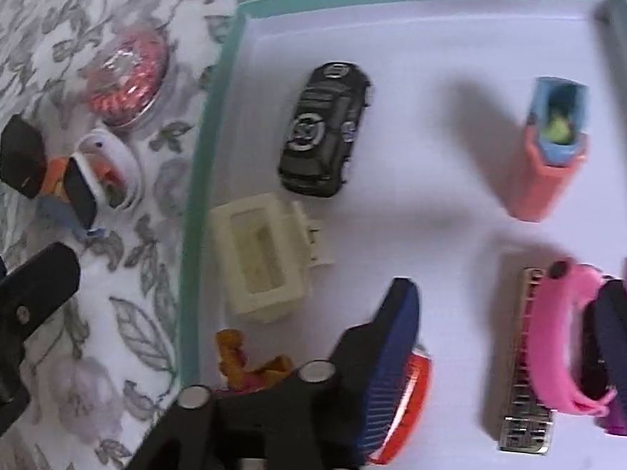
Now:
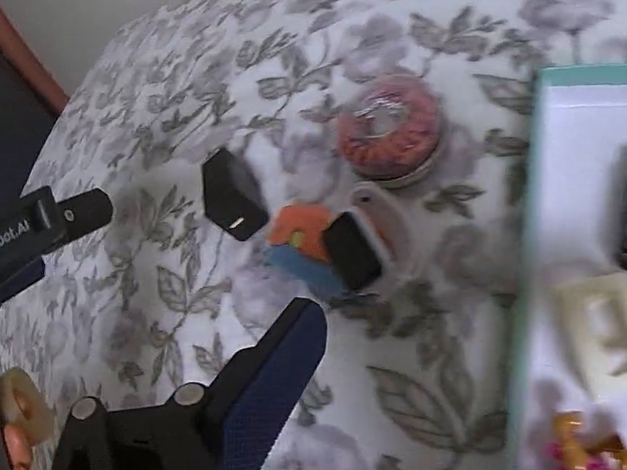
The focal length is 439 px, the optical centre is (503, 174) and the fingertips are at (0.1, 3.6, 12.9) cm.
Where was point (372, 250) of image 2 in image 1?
[90, 190]
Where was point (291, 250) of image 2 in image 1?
[55, 200]
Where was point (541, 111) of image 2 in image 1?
[236, 43]
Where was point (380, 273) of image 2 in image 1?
[96, 210]
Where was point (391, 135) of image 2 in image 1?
[125, 83]
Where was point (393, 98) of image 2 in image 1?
[127, 47]
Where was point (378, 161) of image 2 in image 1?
[112, 108]
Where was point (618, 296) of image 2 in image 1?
[267, 216]
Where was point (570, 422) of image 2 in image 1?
[228, 340]
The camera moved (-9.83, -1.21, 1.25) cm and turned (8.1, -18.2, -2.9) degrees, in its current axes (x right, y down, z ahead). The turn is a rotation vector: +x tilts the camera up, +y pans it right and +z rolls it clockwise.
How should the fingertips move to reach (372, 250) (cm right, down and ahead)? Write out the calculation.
Match in image 1: (90, 190)
Lens distortion: too large to triangulate
Depth by eye ≈ 19.6 cm
Right of the camera ≈ -6.1 cm
Down from the camera ≈ 3.5 cm
Offset = (right, down, depth) - fingertips = (-6.1, 3.5, 19.6) - (0.1, 3.6, 12.9) = (-6.2, -0.1, 6.7) cm
Between the fingers? no
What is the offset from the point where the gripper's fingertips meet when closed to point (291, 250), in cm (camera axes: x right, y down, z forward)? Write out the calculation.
Match in image 1: (55, 200)
Lens distortion: too large to triangulate
Depth by eye ≈ 23.1 cm
Right of the camera ≈ -12.3 cm
Down from the camera ≈ 4.4 cm
Offset = (right, down, depth) - fingertips = (-12.3, 4.4, 23.1) - (0.1, 3.6, 12.9) = (-12.4, 0.8, 10.2) cm
Between the fingers? no
